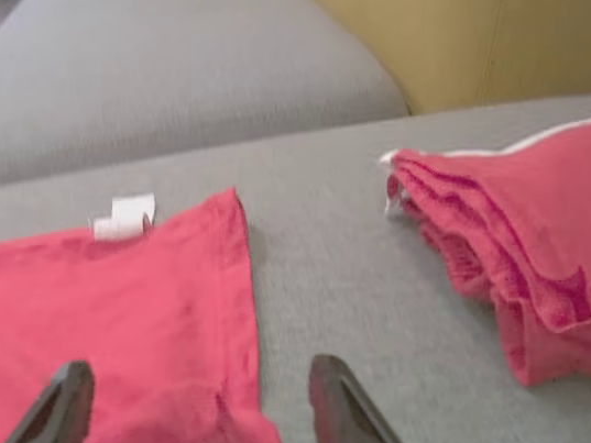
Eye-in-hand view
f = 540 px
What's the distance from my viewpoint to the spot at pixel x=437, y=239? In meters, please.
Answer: 0.254 meters
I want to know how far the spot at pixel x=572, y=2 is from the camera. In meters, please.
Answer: 0.523 meters
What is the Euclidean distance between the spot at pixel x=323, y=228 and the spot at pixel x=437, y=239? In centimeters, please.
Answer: 5.8 centimeters
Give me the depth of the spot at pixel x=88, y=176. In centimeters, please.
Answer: 37.6 centimeters
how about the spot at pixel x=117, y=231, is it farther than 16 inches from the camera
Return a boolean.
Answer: false
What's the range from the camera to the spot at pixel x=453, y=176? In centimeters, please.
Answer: 23.8 centimeters
